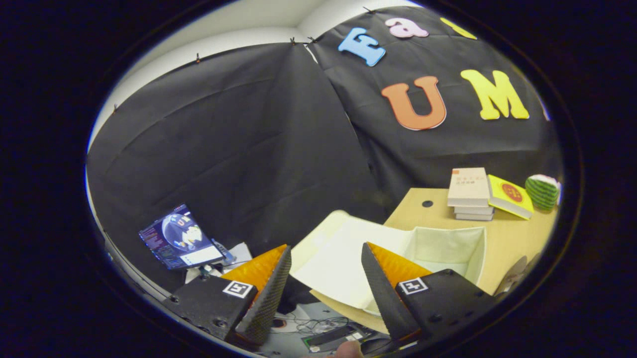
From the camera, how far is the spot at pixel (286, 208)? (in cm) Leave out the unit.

89.0

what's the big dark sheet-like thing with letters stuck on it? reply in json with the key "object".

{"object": "a black curtain or cloth backdrop"}

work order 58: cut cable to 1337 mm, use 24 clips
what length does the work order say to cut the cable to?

the work order says to cut the cable to 1337 mm.

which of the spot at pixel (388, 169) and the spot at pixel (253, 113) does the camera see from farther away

spot at pixel (388, 169)

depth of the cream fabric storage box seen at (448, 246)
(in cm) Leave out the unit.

30.4

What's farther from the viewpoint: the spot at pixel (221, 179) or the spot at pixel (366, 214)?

spot at pixel (366, 214)

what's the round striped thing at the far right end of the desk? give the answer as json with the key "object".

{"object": "a green striped ball that looks like a watermelon"}

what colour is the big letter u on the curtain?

the letter u is orange.

